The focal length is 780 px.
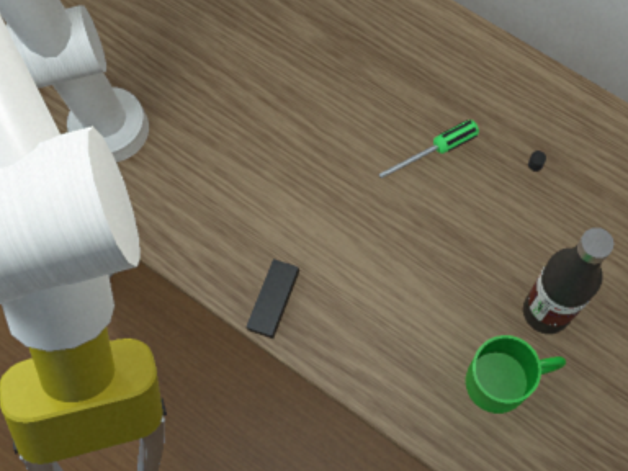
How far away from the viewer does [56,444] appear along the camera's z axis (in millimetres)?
490

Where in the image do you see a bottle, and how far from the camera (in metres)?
(568, 283), 0.765 metres

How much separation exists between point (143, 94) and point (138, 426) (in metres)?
0.66

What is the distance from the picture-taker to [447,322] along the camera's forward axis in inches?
36.38

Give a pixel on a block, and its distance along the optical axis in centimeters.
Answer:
(273, 298), 93.4 centimeters

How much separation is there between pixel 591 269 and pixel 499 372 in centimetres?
21.4

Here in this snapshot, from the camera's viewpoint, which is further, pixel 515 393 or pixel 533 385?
pixel 515 393

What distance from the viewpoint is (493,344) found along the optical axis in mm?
855

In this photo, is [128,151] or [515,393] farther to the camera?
[128,151]

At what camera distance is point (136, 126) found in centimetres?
101.4

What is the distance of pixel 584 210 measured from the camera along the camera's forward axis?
96.3cm

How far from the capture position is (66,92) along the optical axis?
91.5 centimetres

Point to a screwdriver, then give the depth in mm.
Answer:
[442,143], 986 mm

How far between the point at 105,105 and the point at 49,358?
56.9 centimetres

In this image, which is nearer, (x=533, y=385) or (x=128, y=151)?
(x=533, y=385)

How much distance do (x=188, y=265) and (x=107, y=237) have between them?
605mm

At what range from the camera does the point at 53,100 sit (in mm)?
1078

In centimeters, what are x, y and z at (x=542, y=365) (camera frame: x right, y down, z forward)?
(25.0, 14.2, 82.9)

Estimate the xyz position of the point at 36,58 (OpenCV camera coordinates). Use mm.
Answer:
(-285, -183, 850)

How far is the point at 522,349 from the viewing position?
0.85 m

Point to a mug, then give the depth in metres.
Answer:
(506, 373), 0.892 metres
